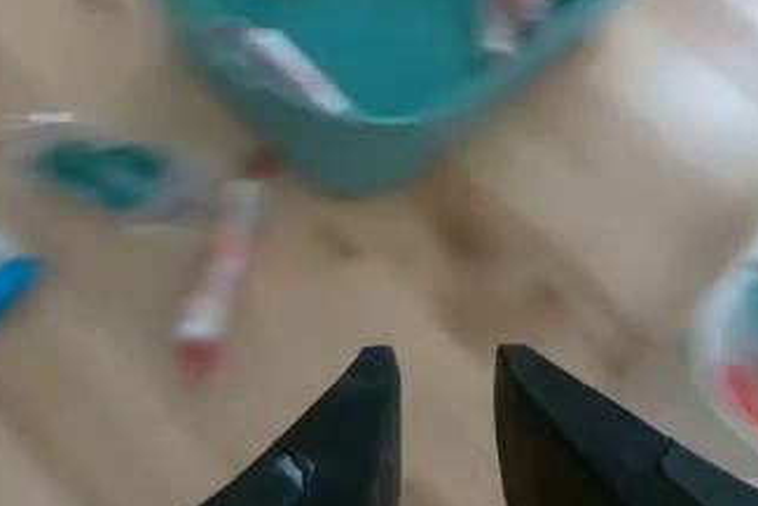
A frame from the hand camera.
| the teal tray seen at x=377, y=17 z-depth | 0.323 m |
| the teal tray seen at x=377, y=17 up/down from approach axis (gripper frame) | up by 0.036 m |
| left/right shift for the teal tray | left by 0.017 m |
